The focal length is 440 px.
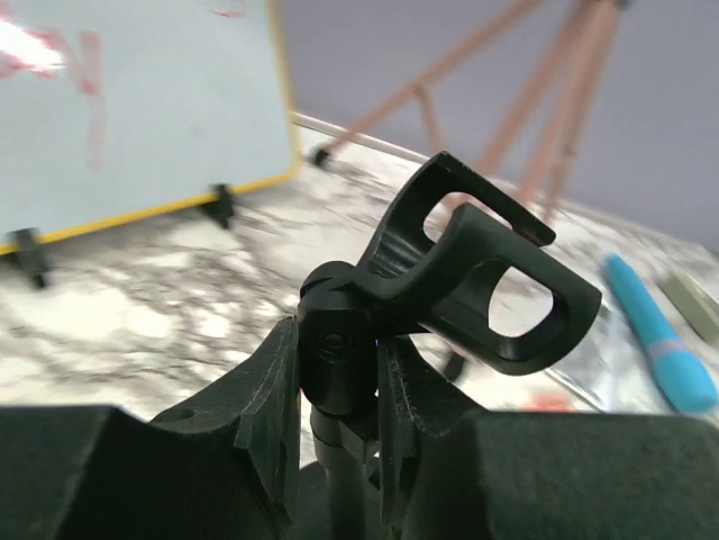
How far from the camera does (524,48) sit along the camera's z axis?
0.556 meters

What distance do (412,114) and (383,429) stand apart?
0.586m

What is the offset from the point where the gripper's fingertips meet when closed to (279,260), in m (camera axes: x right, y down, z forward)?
(-0.069, -0.032, 0.248)

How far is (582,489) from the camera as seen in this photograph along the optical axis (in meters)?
0.030

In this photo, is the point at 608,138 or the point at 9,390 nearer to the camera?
the point at 9,390

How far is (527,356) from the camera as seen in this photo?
0.106 meters

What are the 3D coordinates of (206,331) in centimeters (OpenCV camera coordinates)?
(-11.5, 4.1, 32.2)

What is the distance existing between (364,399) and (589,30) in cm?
31.5

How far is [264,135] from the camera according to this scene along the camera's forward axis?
16.38 inches

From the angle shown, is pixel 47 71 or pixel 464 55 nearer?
pixel 47 71

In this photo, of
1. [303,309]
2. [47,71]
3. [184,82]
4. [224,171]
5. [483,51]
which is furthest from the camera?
[483,51]

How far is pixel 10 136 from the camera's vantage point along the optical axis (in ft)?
0.911

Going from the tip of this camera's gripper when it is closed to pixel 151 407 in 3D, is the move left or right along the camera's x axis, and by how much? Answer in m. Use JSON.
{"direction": "left", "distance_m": 0.125}

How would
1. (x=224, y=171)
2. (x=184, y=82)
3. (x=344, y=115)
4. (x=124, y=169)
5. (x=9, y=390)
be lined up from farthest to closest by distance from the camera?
(x=344, y=115), (x=224, y=171), (x=184, y=82), (x=124, y=169), (x=9, y=390)

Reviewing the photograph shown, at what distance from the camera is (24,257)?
0.281 m

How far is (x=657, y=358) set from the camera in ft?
1.534

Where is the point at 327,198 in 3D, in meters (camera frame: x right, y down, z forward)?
(-0.040, -0.085, 0.489)

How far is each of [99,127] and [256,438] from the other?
0.326m

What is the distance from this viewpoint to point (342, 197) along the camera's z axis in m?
0.501

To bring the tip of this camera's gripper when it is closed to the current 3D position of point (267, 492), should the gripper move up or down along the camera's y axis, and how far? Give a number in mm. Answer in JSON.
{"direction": "down", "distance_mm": 20}

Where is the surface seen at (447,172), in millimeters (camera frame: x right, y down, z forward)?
(21, -26, 110)

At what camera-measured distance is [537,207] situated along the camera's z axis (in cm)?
66.2

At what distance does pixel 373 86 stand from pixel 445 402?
582 millimetres

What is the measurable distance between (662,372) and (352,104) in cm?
49.5

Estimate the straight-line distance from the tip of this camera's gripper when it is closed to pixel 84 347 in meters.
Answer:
0.220

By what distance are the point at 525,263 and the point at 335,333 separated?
0.167 feet

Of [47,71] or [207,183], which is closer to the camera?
[47,71]
